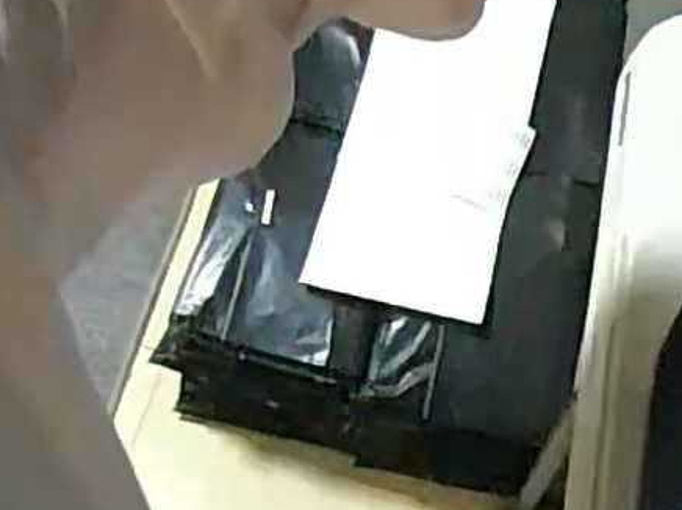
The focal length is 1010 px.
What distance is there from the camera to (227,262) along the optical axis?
1035mm

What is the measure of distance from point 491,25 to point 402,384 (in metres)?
0.404

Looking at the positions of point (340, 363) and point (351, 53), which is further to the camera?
point (351, 53)

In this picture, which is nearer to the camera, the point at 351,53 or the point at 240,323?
the point at 240,323

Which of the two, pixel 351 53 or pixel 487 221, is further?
pixel 351 53

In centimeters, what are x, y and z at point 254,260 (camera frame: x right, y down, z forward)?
(-8.9, 0.5, 103.5)

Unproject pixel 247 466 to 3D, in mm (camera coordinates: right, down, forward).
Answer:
(-107, 242, 1173)

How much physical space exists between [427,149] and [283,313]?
8.73 inches

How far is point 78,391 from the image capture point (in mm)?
311

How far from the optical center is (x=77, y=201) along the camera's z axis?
13.62 inches

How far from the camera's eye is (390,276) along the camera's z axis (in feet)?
3.300

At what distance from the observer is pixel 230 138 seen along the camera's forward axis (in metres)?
0.324

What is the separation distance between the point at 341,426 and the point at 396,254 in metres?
0.209

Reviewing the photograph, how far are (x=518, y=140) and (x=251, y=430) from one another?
0.463 metres

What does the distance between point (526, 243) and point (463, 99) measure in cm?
16.3

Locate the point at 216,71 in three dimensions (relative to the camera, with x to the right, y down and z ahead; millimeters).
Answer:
(-36, -53, 287)

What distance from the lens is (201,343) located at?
3.386 ft

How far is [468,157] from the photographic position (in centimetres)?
103.3

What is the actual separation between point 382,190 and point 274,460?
1.201 ft

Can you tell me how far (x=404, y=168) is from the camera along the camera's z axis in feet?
3.354

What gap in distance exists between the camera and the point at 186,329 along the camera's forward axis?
102.2 cm
